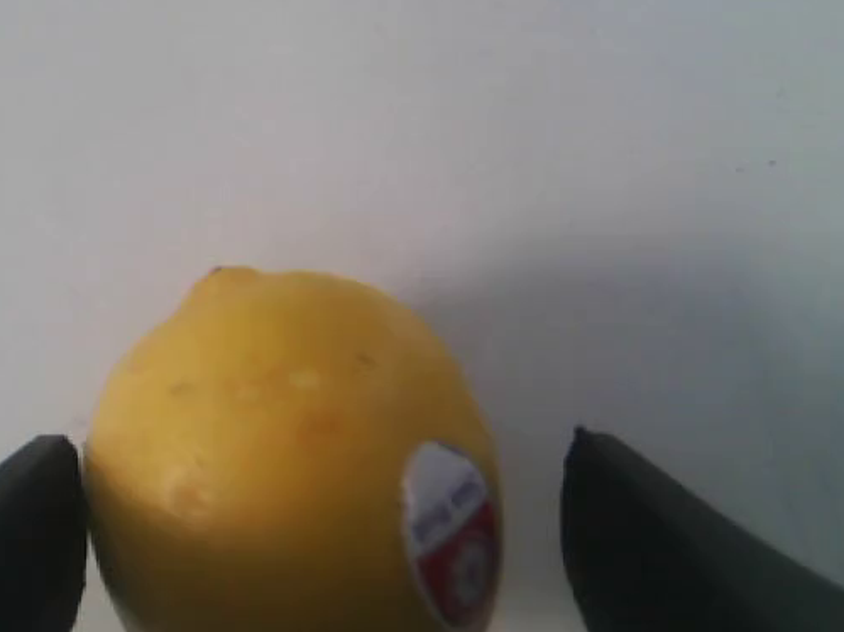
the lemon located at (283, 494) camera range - 9.2 centimetres
